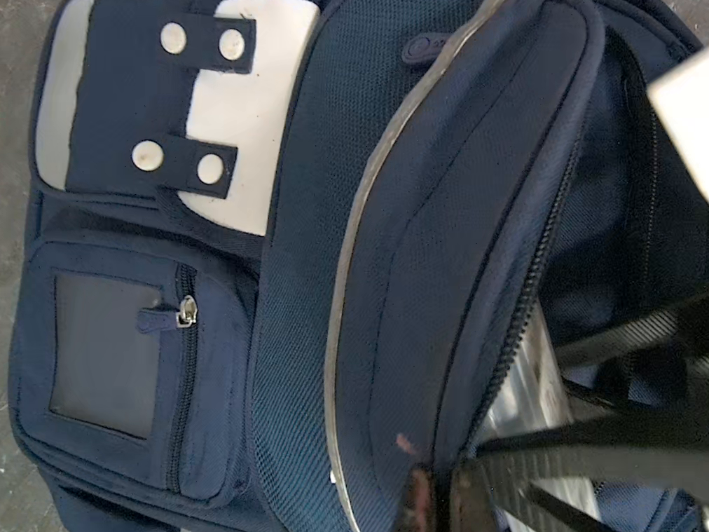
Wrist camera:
- Between the student bag @ (x=243, y=276) and the spot at (x=181, y=42), what's the distance (centimeters)? Roughly is fine. Answer in a sentence.
- The estimated distance from the spot at (x=181, y=42) to the student bag @ (x=243, y=276) is 12 centimeters.
- What's the camera's distance to the student bag @ (x=243, y=276) (centimeters)? Roughly is fine. Answer in a sentence.
- In camera coordinates, the student bag @ (x=243, y=276) has a depth of 26 centimeters.
- Distance, the spot at (x=50, y=146) to the spot at (x=446, y=434) (centimeters)? Roughly is fine. Answer in a sentence.
- As the crow flies, the spot at (x=50, y=146) to the spot at (x=446, y=434) is 28 centimeters.
- Give me the range from the camera to the spot at (x=8, y=483). (in centimeters) Roughly is fine. Answer in a sentence.
- The spot at (x=8, y=483) lies at roughly 42 centimeters from the camera.
